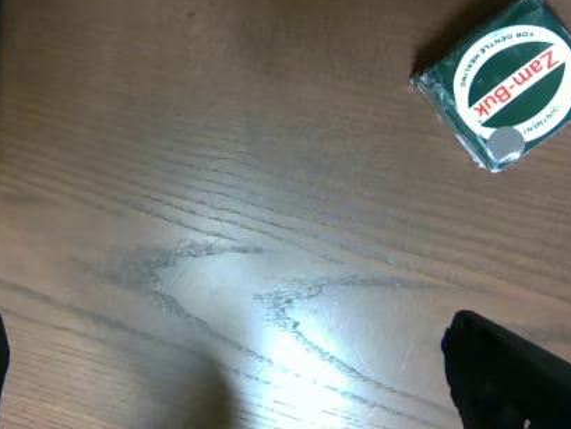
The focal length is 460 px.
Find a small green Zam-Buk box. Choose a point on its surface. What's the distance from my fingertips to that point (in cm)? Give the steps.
Where the fingertips would meet: pixel (216, 339), depth ≈ 9.5 cm
Small green Zam-Buk box: pixel (517, 81), depth ≈ 21.5 cm
Forward = object depth - fingertip depth = 21.5 - 9.5 = 12.0 cm
Right of the fingertips ≈ 14.2 cm
Down from the fingertips ≈ -8.0 cm
Distance = √(forward² + right² + down²) = √(12.0² + 14.2² + (-8.0)²) = 20.2 cm
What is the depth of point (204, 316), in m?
0.291
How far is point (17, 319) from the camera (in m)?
0.316
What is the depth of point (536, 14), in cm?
20.8
